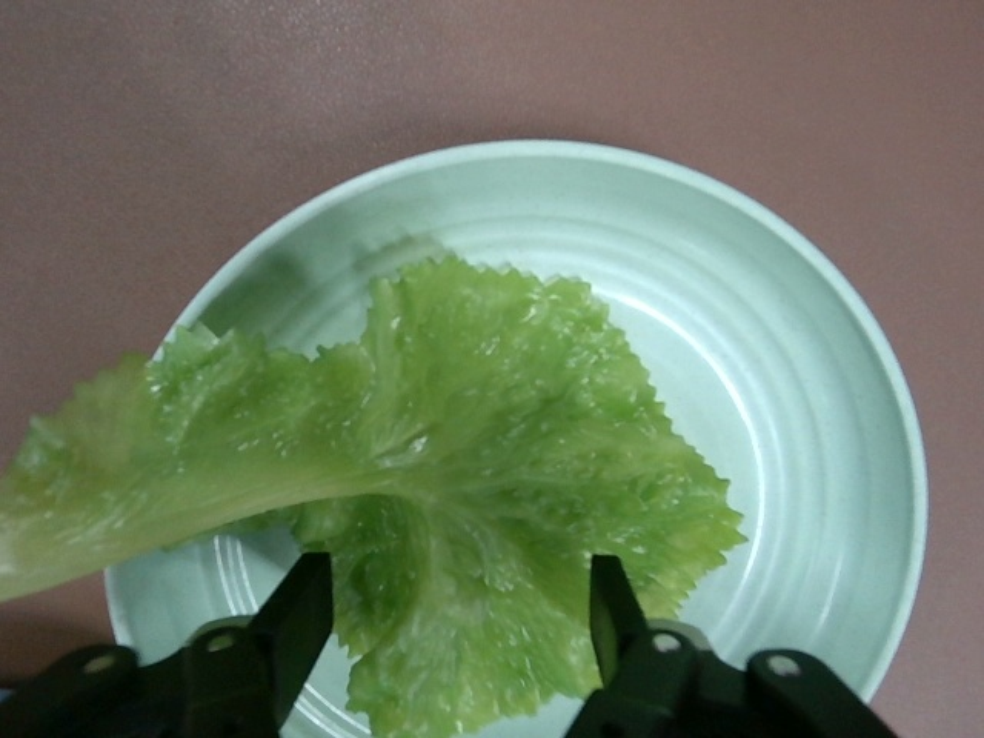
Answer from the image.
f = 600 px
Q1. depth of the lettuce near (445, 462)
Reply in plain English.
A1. About 13.3 centimeters.

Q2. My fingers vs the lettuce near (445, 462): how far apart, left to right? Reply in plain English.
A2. Around 0.1 centimeters to the left.

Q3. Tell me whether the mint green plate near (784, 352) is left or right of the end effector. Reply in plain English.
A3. I'd say right.

